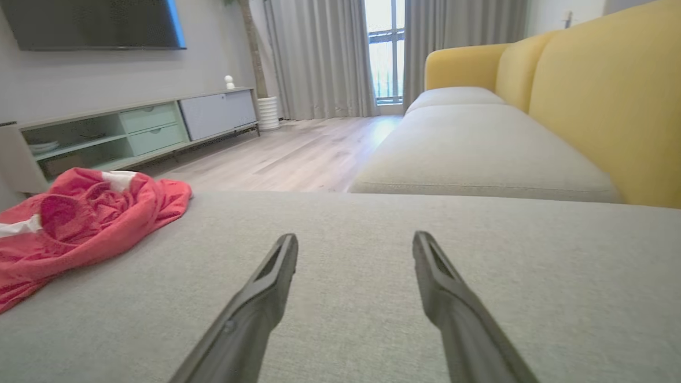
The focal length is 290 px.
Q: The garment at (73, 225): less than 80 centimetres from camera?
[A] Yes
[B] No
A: A
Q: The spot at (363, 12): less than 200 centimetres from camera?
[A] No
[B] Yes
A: A
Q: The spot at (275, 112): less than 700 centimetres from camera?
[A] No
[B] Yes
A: B
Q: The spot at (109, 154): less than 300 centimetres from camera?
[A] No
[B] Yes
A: B
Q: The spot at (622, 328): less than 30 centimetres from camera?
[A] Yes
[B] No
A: A
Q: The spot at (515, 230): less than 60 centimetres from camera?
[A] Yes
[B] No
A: A
